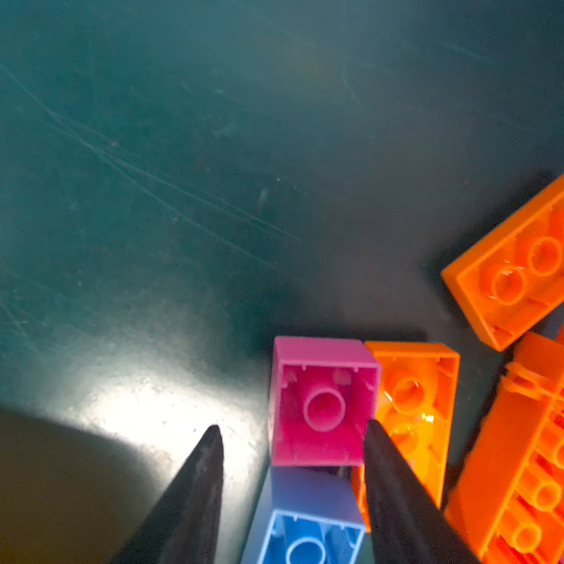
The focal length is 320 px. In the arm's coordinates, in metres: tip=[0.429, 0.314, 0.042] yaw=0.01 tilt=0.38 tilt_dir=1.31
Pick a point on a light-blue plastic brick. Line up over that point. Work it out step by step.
Light-blue plastic brick: at (308, 527)
Spot straight below the gripper: (281, 430)
Offset right in the picture: about 0.008 m
Offset up in the picture: about -0.031 m
Picture right, in the arm's axes = (cos(yaw), sin(yaw)) = (cos(0.01), sin(0.01)) = (1.000, 0.010)
Picture up, in the arm's axes = (-sin(yaw), cos(yaw)) = (-0.010, 1.000)
Move = offset right * picture right + offset up * picture up = 0.008 * (1.000, 0.010) + (-0.031) * (-0.010, 1.000) = (0.008, -0.031) m
Target = tip + move = (0.429, 0.314) + (0.008, -0.031) = (0.437, 0.283) m
Distance to move = sqrt(0.008^2 + (-0.031)^2) = 0.032 m
Lined up before moving (within 0.02 m)? 0.032 >= 0.02, so no
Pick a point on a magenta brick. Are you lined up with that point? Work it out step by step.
Magenta brick: at (324, 388)
Spot straight below the gripper: (281, 430)
Offset right in the picture: about 0.013 m
Offset up in the picture: about 0.014 m
Picture right, in the arm's axes = (cos(yaw), sin(yaw)) = (cos(0.01), sin(0.01)) = (1.000, 0.010)
Picture up, in the arm's axes = (-sin(yaw), cos(yaw)) = (-0.010, 1.000)
Move = offset right * picture right + offset up * picture up = 0.013 * (1.000, 0.010) + 0.014 * (-0.010, 1.000) = (0.013, 0.014) m
Target = tip + move = (0.429, 0.314) + (0.013, 0.014) = (0.442, 0.328) m
Distance to move = sqrt(0.013^2 + 0.014^2) = 0.019 m
Lined up (within 0.02 m)? 0.019 < 0.02, so yes
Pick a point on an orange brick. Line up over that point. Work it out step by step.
Orange brick: at (555, 243)
Spot straight below the gripper: (281, 430)
Offset right in the picture: about 0.096 m
Offset up in the picture: about 0.055 m
Picture right, in the arm's axes = (cos(yaw), sin(yaw)) = (cos(0.01), sin(0.01)) = (1.000, 0.010)
Picture up, in the arm's axes = (-sin(yaw), cos(yaw)) = (-0.010, 1.000)
Move = offset right * picture right + offset up * picture up = 0.096 * (1.000, 0.010) + 0.055 * (-0.010, 1.000) = (0.095, 0.056) m
Target = tip + move = (0.429, 0.314) + (0.095, 0.056) = (0.524, 0.370) m
Distance to move = sqrt(0.095^2 + 0.056^2) = 0.110 m
Lined up before moving (within 0.02 m)? 0.110 >= 0.02, so no
